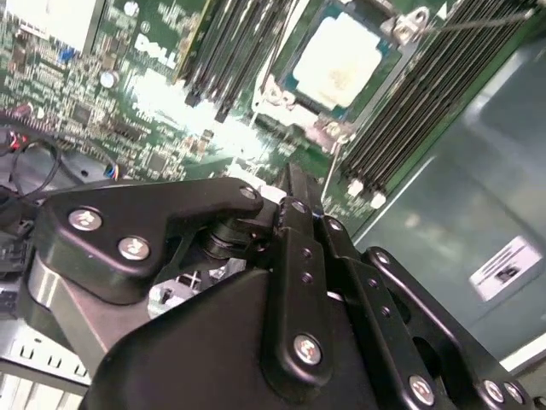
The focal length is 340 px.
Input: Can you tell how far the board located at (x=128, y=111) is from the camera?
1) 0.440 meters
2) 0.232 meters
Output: 2)
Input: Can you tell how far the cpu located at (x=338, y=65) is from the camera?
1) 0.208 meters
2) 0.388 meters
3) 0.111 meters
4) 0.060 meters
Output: 1)
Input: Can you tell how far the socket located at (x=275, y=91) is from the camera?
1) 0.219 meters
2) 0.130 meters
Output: 1)
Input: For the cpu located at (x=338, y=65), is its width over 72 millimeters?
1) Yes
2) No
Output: 2)
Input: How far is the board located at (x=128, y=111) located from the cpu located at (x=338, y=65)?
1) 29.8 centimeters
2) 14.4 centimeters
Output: 2)
